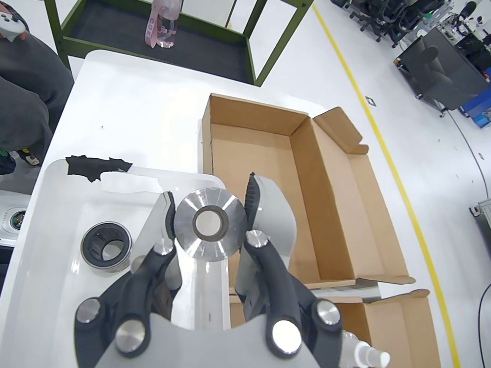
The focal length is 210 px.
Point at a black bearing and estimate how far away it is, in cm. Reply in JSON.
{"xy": [106, 247], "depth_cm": 26.2}
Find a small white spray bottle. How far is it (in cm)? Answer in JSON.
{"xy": [363, 356], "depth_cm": 19.9}
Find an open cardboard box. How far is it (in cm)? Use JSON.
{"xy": [308, 209], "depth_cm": 39.8}
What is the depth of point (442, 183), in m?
1.887
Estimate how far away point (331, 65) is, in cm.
205.4
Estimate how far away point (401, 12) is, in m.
2.635
